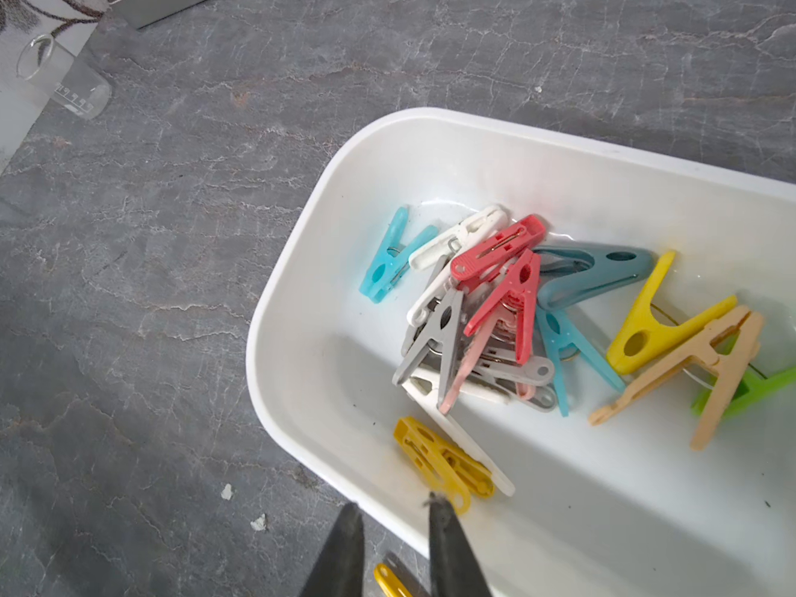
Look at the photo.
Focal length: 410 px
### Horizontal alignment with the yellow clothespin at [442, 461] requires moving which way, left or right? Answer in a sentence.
In the photo, the yellow clothespin at [442, 461] is found to the right of the gripper.

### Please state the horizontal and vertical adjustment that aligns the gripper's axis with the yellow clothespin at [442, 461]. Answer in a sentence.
In the gripper's own frame, pointing the fingers straight at the yellow clothespin at [442, 461] calls for a shift of 0.025 metres to the right and 0.064 metres down.

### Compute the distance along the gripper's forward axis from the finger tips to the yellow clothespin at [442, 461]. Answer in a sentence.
Measured along the approach axis, the fingertips are short of the yellow clothespin at [442, 461] by 0.079 metres.

